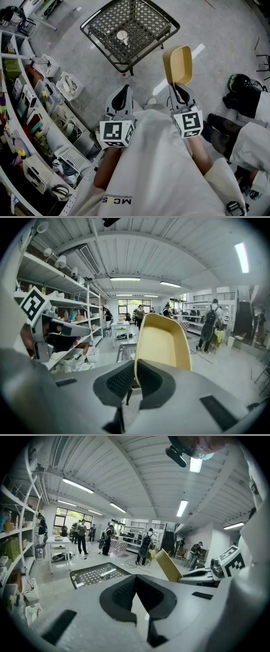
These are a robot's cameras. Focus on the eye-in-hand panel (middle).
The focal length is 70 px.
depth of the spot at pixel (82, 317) Around 60.0 in.
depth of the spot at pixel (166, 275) Around 97.6 in.
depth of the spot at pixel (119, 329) Around 84.9 in.
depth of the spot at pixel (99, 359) Around 59.0 in.
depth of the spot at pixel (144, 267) Around 80.1 in.
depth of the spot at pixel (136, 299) Around 201.4 in.
